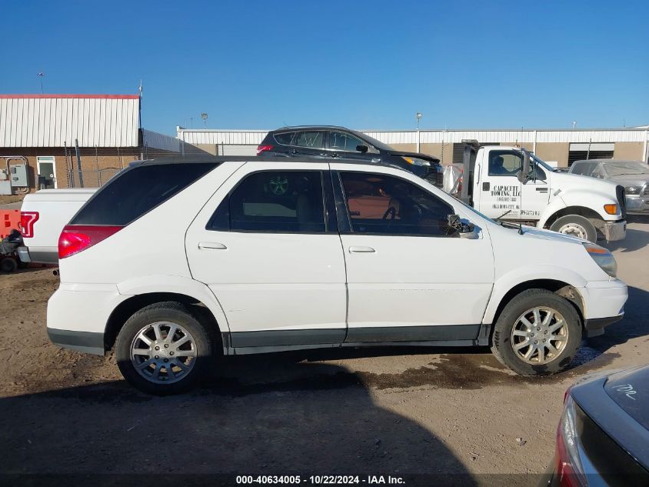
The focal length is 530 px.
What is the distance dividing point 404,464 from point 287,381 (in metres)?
1.59

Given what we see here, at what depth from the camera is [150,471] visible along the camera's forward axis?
330 centimetres

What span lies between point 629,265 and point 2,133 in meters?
27.6

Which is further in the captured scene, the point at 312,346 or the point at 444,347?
the point at 444,347

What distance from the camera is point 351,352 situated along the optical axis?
5.36m

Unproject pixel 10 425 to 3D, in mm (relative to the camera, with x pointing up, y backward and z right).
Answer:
(-1328, -3885, -2289)

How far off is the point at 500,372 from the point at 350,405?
1.57 metres

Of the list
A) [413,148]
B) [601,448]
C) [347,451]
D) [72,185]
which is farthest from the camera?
[413,148]

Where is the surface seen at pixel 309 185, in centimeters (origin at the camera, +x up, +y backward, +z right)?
(49, -454, -13)

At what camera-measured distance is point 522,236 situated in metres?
4.64

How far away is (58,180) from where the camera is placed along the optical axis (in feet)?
87.7

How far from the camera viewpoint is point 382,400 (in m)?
4.29

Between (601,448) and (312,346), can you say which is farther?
(312,346)

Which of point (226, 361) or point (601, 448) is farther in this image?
point (226, 361)

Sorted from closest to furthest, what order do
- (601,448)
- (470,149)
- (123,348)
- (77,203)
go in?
1. (601,448)
2. (123,348)
3. (77,203)
4. (470,149)

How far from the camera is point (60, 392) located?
446cm

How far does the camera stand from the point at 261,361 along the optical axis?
5195 millimetres

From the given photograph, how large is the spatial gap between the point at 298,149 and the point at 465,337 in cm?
548

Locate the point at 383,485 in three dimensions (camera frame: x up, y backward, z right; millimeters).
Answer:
(-1438, -3178, 351)

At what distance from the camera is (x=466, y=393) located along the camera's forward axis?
4.44m

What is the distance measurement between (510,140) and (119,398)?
32952 millimetres

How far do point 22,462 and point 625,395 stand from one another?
3.48 m

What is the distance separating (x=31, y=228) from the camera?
6501 millimetres
